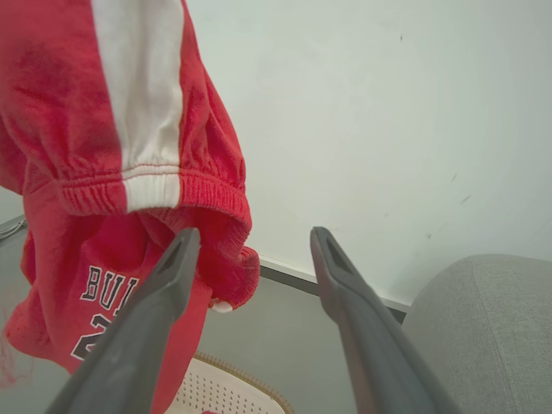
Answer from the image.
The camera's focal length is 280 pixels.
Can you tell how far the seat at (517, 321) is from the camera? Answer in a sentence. The z-distance from the camera to the seat at (517, 321) is 11.4 inches.
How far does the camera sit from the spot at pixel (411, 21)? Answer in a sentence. The picture puts the spot at pixel (411, 21) at a depth of 17.7 inches.
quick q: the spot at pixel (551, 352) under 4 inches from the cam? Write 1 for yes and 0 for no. 0
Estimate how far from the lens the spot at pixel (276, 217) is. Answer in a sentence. From where the picture was taken, the spot at pixel (276, 217) is about 26.6 inches away.
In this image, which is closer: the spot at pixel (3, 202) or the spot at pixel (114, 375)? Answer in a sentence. Of the spot at pixel (3, 202) and the spot at pixel (114, 375), the camera is closer to the spot at pixel (114, 375).
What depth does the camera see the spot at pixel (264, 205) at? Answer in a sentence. From the viewpoint of this photo, the spot at pixel (264, 205) is 26.7 inches away.
